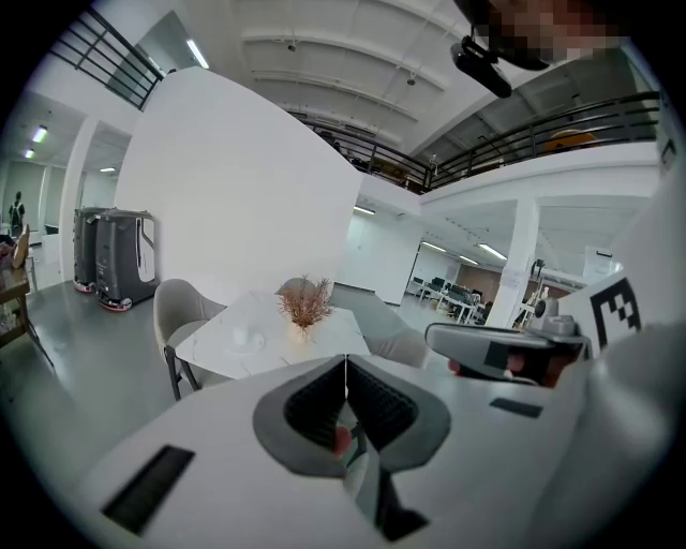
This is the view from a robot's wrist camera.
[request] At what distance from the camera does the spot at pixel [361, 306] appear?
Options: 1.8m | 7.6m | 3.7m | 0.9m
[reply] 3.7m
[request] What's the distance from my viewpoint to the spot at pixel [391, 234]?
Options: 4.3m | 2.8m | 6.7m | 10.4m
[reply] 4.3m
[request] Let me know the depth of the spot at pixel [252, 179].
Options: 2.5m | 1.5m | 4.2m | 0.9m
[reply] 1.5m
